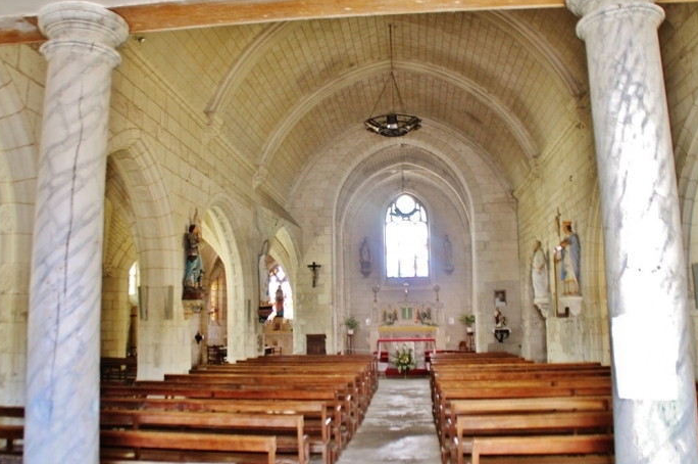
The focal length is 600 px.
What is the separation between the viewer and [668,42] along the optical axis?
24.1ft

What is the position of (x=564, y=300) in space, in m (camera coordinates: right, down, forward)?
(3.70, 1.18, 10.22)

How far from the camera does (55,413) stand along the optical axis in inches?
156

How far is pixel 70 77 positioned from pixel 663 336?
14.6 ft

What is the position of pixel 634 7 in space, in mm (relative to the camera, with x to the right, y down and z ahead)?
(1958, -1537, 4111)

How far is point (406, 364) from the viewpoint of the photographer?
50.4 feet

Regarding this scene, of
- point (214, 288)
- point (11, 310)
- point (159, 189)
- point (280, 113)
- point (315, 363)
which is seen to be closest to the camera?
point (11, 310)

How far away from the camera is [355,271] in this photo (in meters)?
24.7

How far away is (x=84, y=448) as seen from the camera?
13.1 feet

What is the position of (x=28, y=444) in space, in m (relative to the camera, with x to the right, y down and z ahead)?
(-2.16, 1.42, 3.98)

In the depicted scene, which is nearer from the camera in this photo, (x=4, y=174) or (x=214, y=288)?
(x=4, y=174)

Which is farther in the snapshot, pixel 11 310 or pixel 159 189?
pixel 159 189

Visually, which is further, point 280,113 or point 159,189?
point 280,113

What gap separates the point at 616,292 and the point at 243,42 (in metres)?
8.52

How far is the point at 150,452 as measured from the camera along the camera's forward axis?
5.07 m

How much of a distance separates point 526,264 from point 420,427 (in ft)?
28.2

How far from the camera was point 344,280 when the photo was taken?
22967 mm

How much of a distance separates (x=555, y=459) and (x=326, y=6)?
388 centimetres

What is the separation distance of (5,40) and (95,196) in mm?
1575

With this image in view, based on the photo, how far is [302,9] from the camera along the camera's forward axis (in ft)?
15.0

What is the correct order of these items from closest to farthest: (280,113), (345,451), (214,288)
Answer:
(345,451)
(280,113)
(214,288)

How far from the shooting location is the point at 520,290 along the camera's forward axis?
1671 centimetres

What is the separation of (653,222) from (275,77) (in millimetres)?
9857
